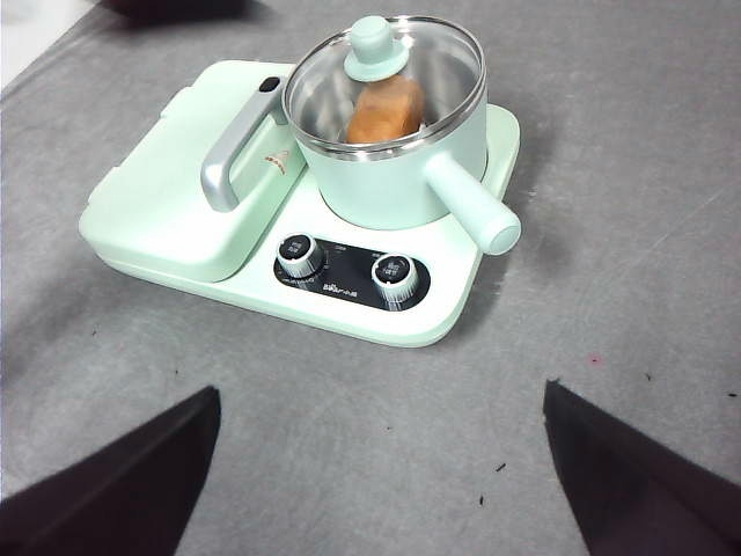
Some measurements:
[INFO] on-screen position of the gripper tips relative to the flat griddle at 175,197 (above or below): below
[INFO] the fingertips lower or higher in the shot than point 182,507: higher
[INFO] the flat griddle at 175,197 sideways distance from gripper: left 17.9 centimetres
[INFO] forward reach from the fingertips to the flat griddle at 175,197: 34.8 centimetres
